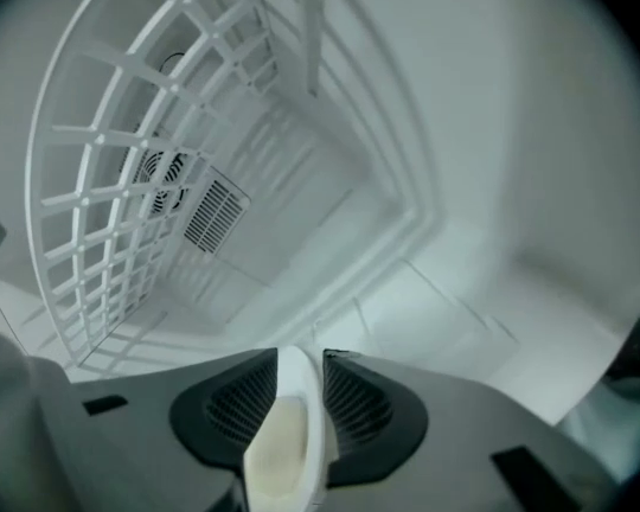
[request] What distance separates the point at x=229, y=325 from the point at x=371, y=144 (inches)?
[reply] about 11.7 in
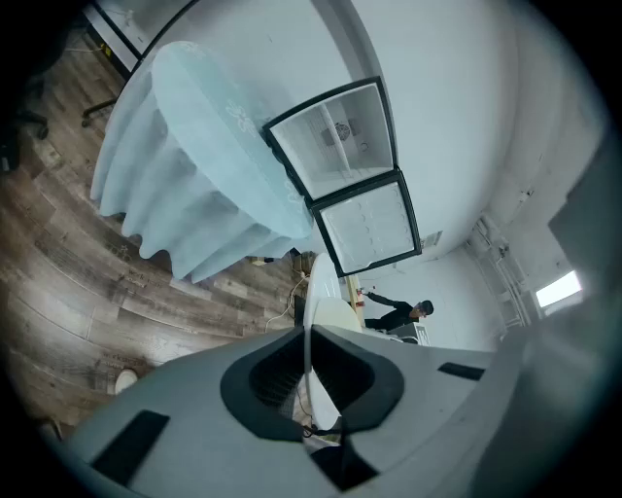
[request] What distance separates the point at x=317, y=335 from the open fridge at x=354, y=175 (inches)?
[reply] about 28.0 in
